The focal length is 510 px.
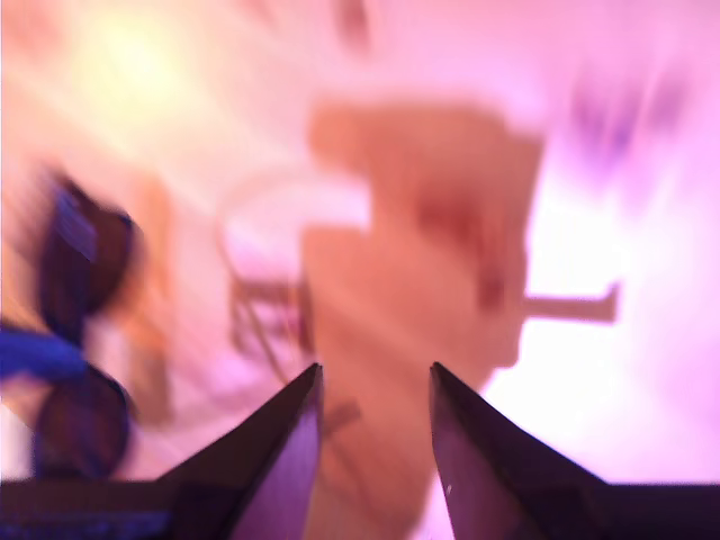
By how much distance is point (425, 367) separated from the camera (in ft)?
0.849

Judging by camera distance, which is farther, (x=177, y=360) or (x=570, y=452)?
(x=177, y=360)

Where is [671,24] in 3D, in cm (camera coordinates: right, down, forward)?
(13.3, -10.9, 22.3)

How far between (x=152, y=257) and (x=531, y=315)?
0.207 metres

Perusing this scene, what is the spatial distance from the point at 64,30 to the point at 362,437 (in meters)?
0.280

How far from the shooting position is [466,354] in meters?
0.254

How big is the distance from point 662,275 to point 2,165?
36.5 centimetres

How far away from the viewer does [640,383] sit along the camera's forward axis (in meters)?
0.238

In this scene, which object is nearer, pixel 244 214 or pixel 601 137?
pixel 601 137

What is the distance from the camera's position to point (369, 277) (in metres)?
0.262

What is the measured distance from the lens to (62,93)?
0.956 ft

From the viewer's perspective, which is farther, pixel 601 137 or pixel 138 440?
pixel 138 440

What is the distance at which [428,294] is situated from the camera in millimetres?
256

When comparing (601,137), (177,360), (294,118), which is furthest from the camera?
(177,360)

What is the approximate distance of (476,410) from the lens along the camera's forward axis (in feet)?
0.338

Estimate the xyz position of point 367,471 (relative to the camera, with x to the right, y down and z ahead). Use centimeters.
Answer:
(0.0, 10.5, 26.9)

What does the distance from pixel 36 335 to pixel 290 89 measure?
162 mm

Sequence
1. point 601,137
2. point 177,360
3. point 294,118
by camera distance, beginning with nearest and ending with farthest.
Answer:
point 601,137 < point 294,118 < point 177,360

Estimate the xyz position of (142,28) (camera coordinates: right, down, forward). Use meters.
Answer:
(-0.122, -0.132, 0.277)

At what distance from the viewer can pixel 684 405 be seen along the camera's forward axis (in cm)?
23.5

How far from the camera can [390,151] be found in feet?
0.834

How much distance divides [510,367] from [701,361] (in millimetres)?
84

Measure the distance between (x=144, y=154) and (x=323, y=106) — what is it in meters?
0.106
